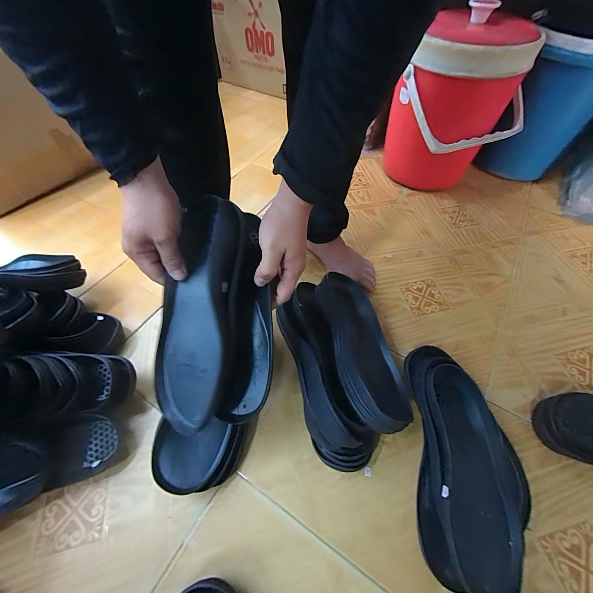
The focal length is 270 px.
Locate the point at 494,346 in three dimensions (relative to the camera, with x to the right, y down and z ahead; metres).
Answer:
(0.371, 0.094, 0.506)

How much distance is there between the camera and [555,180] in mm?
768

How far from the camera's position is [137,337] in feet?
1.709

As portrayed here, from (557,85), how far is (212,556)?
3.648ft

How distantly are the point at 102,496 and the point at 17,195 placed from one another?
0.754 metres

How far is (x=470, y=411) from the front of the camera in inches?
14.78

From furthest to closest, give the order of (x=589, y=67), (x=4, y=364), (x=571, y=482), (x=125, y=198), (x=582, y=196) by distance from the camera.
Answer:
1. (x=582, y=196)
2. (x=589, y=67)
3. (x=571, y=482)
4. (x=4, y=364)
5. (x=125, y=198)

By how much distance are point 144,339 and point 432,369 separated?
1.641 ft

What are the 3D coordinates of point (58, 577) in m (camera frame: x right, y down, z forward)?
(-0.292, 0.345, 0.333)

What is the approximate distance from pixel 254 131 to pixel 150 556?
1.093m

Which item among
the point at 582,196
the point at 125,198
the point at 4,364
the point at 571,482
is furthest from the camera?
the point at 582,196

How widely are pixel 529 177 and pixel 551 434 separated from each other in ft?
2.285

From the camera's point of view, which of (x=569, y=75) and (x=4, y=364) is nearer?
(x=4, y=364)

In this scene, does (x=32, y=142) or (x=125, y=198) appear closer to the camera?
(x=125, y=198)

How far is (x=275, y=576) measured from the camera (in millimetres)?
337

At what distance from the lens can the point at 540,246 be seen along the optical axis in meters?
0.659

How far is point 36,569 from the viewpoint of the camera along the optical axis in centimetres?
33.7

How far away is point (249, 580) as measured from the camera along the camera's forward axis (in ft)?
1.102

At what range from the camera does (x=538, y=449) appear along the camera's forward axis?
417 millimetres

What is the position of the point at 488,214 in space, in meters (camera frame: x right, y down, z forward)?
(0.513, -0.218, 0.723)

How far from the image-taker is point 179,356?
0.334 meters

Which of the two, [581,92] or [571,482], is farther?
[581,92]

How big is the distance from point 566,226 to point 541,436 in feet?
1.855
